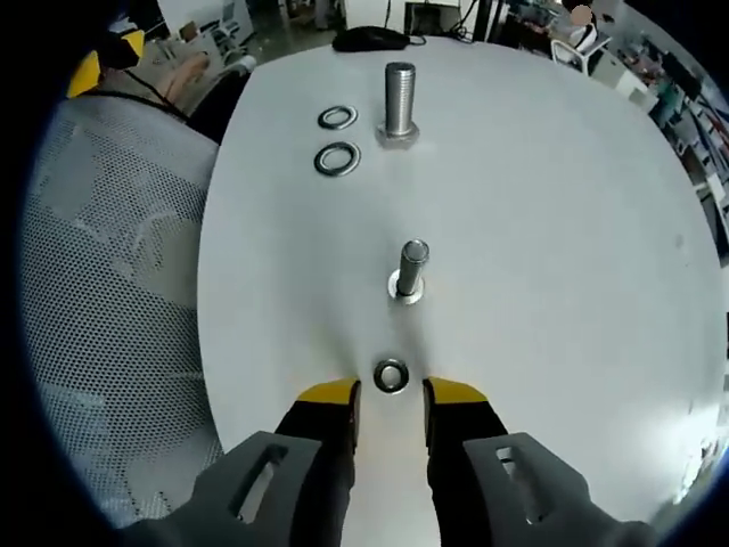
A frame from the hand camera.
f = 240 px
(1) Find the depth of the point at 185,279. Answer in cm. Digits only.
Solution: 16.6
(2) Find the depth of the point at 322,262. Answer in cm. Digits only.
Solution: 14.4
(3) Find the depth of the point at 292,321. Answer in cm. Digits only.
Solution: 13.4
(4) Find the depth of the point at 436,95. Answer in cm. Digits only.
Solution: 19.0
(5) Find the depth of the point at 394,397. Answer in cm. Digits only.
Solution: 12.1
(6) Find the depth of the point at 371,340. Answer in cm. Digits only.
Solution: 13.0
